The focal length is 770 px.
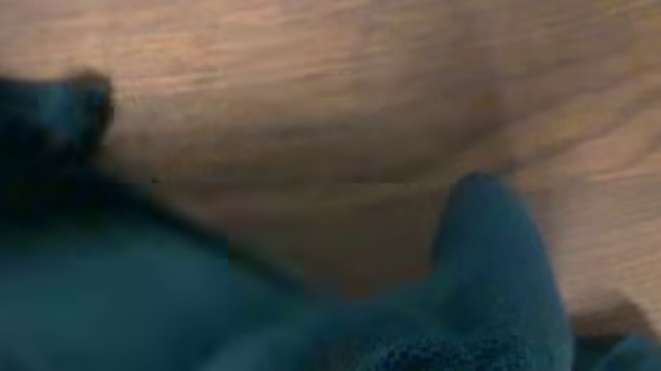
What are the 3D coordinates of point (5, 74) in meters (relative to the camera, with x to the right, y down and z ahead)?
(-0.170, -0.060, 0.439)

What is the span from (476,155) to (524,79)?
1.97 inches

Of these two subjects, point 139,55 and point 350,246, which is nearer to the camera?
point 350,246

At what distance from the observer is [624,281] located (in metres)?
0.380

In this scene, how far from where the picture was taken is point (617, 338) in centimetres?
36.8

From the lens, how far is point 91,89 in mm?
432

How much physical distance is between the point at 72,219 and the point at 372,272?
15.0cm

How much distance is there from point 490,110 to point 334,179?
91mm

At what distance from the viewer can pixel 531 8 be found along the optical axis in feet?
1.356

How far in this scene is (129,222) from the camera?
405 mm

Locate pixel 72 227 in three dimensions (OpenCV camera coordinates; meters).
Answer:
(-0.124, 0.020, 0.403)

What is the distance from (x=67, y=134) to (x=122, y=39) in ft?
0.193

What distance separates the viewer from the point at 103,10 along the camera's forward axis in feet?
1.445

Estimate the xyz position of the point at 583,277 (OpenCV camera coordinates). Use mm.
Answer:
(130, 47, 383)

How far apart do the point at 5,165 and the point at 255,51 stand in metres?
0.138

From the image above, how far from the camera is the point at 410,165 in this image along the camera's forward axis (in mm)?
404

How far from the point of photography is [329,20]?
0.425 metres

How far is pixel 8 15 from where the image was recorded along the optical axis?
446 mm

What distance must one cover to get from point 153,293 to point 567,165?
21.5 centimetres
